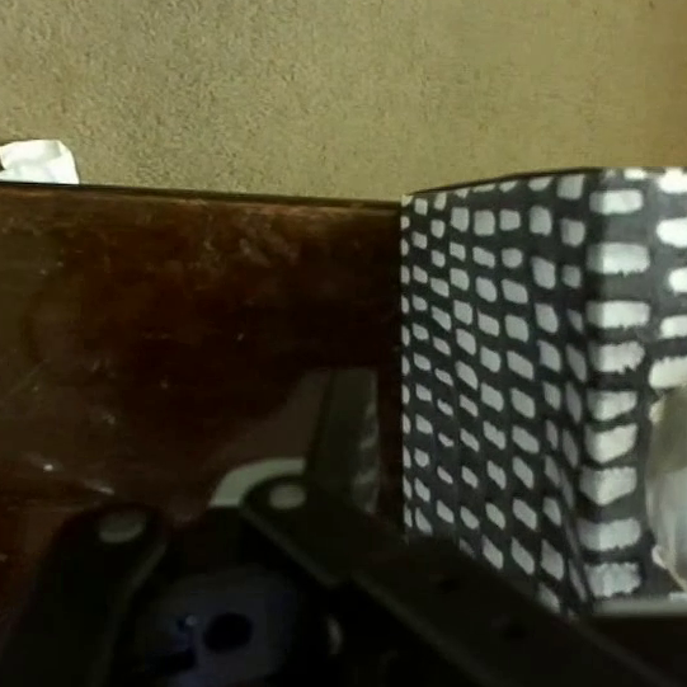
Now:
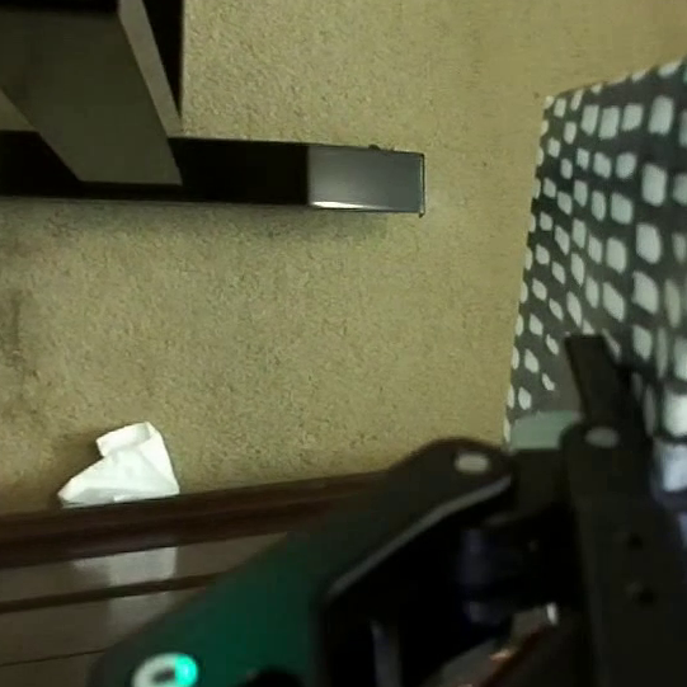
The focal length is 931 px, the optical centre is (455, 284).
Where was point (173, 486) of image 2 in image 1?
hidden
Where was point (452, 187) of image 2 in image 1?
out of view
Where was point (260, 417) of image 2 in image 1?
[187, 156]
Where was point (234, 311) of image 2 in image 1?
[169, 33]
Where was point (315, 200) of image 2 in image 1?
out of view
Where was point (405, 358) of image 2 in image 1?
[354, 118]
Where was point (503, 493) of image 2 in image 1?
on the gripper
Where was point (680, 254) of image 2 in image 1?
moved
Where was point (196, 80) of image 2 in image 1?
out of view
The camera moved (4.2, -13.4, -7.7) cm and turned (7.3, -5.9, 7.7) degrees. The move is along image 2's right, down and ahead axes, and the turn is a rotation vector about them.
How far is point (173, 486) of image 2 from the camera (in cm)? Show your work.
Same point in image 1: hidden, so can't triangulate
Depth by eye: about 108.5 cm
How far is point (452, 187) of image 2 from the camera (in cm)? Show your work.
Same point in image 1: out of view, so can't triangulate
Depth by eye: about 118.3 cm
